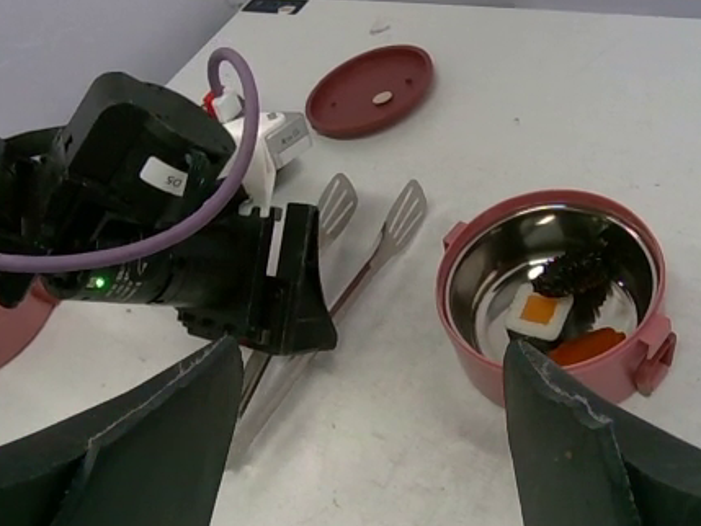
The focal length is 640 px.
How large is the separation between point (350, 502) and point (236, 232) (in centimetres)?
19.4

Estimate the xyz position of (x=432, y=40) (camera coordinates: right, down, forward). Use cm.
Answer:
(9.3, -25.2, 72.7)

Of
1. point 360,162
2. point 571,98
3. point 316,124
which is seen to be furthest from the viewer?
point 316,124

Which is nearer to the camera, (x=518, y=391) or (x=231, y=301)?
(x=518, y=391)

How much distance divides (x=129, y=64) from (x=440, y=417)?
2.277 feet

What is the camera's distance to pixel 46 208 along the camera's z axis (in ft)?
1.028

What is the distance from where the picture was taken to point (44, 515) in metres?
0.069

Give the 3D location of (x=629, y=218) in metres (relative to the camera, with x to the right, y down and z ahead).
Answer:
(0.180, -0.029, 0.401)

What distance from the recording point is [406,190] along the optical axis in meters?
0.576

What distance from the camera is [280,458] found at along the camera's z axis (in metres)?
0.467

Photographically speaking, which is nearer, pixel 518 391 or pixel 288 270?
pixel 518 391

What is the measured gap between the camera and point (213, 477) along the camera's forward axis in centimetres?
13.2

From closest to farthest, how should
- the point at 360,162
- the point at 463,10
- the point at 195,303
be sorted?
the point at 195,303, the point at 360,162, the point at 463,10

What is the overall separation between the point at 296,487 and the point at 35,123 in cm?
60.6

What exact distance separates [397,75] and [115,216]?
44.1cm

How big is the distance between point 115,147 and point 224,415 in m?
0.211

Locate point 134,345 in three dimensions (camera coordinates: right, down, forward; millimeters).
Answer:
(-196, 76, 597)

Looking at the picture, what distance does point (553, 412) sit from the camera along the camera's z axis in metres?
0.105

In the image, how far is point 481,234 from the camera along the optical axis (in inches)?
17.68

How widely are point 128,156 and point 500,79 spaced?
435mm

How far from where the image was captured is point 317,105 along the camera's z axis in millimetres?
713

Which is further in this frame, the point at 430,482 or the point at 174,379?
the point at 430,482

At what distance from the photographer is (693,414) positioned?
375 mm
